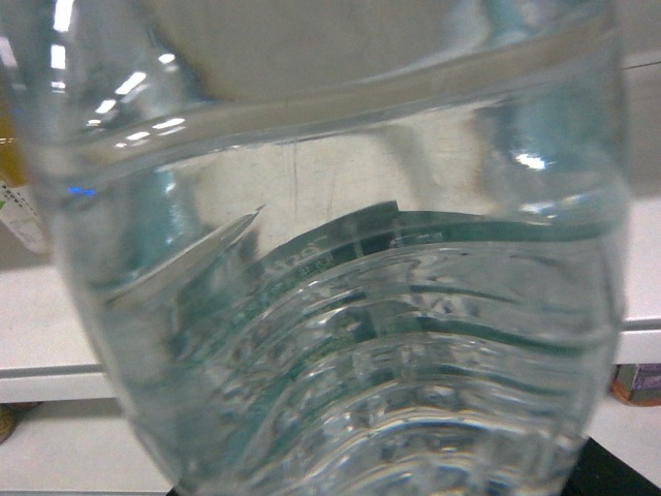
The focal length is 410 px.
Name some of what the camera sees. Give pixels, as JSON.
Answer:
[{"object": "water bottle", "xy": [341, 290]}]

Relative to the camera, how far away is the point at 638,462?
1.494ft

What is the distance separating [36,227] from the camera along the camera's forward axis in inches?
17.81

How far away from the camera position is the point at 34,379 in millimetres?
367

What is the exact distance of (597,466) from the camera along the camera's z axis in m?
0.070

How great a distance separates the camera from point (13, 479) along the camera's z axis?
628 mm
